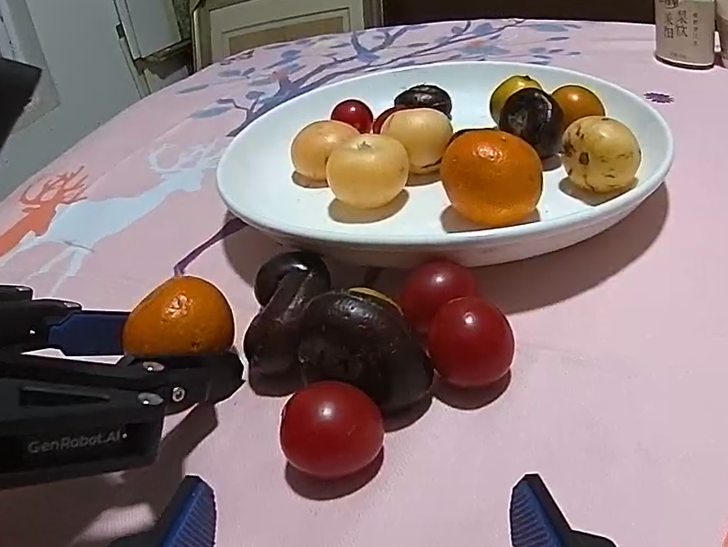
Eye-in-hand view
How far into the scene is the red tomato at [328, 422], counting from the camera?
~159 mm
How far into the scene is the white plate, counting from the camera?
~307 mm
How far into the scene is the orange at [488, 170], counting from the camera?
~226 mm
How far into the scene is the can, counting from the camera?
~396 mm
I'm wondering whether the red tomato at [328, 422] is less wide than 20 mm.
no
